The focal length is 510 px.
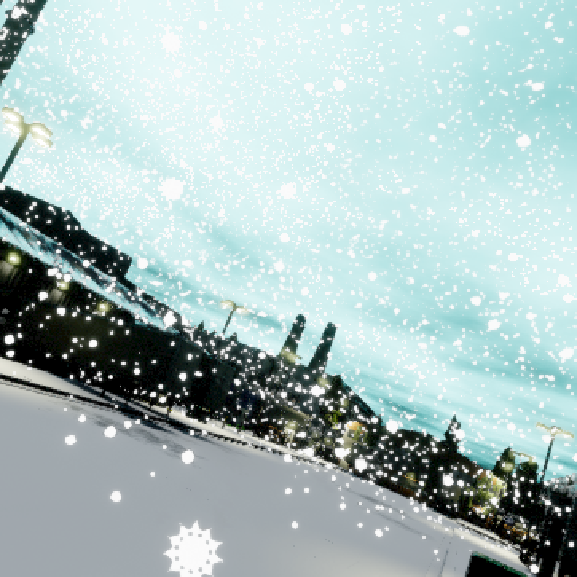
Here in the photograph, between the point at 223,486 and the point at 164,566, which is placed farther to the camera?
the point at 223,486

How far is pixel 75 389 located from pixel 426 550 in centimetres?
1712

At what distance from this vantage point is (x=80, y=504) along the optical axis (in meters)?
7.99

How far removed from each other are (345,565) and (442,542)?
18491 millimetres

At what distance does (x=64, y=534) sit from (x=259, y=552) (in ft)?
15.3

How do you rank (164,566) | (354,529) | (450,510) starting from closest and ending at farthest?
(164,566) → (354,529) → (450,510)

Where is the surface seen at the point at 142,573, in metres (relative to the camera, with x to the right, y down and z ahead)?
(-1.93, 3.70, 6.42)

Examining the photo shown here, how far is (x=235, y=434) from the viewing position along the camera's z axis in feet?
145

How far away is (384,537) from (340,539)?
582 centimetres

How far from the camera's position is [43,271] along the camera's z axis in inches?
1365

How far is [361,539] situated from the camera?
57.3ft

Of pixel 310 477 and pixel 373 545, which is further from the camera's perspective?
pixel 310 477

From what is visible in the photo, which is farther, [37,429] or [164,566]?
[37,429]

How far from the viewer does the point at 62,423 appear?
48.2 feet

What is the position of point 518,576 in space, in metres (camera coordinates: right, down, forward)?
(5.30, 6.80, 12.77)

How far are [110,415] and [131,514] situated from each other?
14.2m

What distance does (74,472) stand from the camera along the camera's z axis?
32.0 ft

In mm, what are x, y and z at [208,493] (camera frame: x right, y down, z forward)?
(-2287, 5613, 13745)

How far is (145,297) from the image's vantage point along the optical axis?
60.9 meters

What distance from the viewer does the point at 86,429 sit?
606 inches

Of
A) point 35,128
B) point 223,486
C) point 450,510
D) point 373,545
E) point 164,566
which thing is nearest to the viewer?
point 164,566

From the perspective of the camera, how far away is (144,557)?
7004 millimetres

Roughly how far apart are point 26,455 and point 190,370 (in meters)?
16.6
